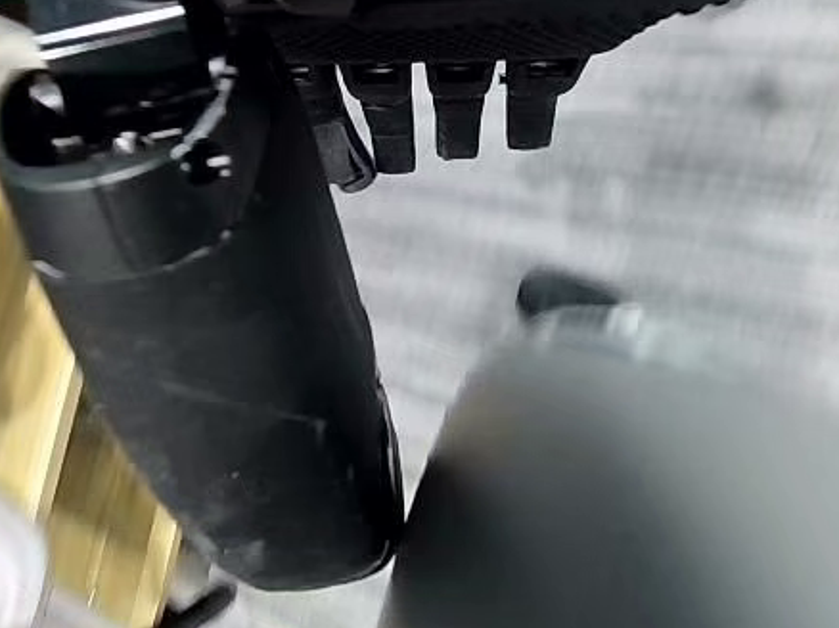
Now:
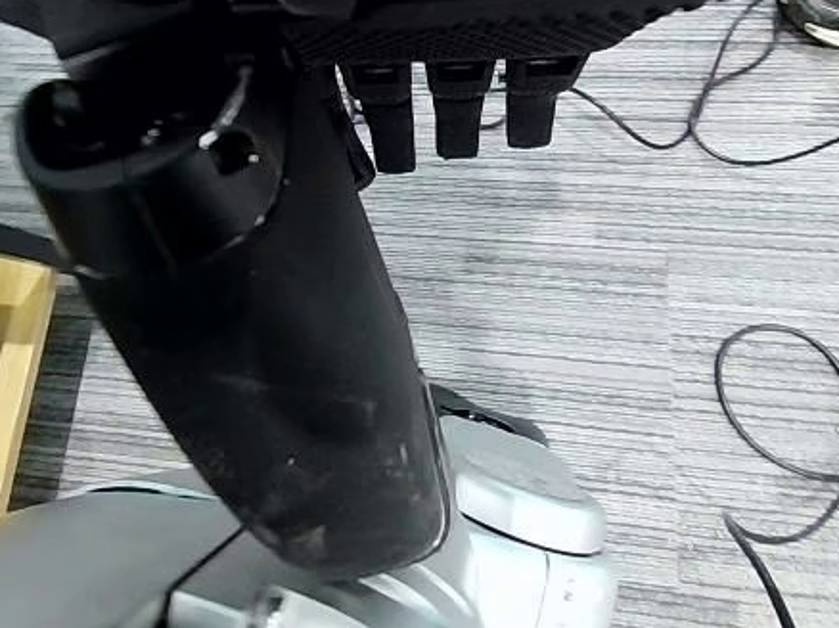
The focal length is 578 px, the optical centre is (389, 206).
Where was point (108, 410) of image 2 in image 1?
hidden
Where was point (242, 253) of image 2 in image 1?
on the gripper
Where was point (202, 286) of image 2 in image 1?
on the gripper
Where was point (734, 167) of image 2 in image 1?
out of view
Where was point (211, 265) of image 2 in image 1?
on the gripper
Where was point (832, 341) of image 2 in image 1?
out of view
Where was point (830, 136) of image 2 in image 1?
out of view
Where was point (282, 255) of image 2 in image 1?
on the gripper
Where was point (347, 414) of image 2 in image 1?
on the gripper
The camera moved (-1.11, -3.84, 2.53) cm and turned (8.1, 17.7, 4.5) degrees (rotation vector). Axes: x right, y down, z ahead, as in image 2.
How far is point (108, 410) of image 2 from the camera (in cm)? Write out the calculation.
In image 1: hidden, so can't triangulate
Estimated depth ≈ 66.0 cm
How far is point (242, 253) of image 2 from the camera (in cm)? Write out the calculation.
In image 1: it moves with the camera, so can't triangulate
Estimated depth ≈ 6.6 cm
